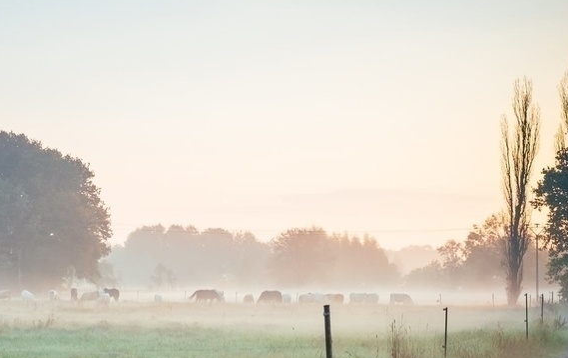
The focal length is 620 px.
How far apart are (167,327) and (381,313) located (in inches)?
857

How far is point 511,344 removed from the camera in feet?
74.5

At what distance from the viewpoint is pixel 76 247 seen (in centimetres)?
7411

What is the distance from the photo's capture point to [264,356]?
65.9ft

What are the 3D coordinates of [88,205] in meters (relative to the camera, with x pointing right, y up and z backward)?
(-25.08, -3.42, -76.74)

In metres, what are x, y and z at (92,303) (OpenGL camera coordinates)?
(-15.73, -10.22, -49.14)

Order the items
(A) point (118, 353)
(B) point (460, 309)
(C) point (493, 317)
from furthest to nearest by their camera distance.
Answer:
1. (B) point (460, 309)
2. (C) point (493, 317)
3. (A) point (118, 353)

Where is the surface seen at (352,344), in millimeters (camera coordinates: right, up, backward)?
(2526, -6261, -23938)

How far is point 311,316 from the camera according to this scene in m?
44.0

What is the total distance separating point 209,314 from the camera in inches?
1657

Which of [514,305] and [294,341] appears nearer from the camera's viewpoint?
[294,341]

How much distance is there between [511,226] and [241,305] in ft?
82.5

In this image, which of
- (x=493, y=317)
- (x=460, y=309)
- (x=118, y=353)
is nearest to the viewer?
(x=118, y=353)

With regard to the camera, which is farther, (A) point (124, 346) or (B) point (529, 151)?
(B) point (529, 151)

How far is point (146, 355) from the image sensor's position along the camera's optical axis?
794 inches

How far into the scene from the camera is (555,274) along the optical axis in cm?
6036

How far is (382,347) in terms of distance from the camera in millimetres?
22383

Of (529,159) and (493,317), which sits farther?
(529,159)

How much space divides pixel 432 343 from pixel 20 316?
2486 cm

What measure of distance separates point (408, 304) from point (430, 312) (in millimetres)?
12317

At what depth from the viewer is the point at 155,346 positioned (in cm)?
2316

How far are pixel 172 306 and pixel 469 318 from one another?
21.1m

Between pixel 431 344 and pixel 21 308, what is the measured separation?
98.8 ft
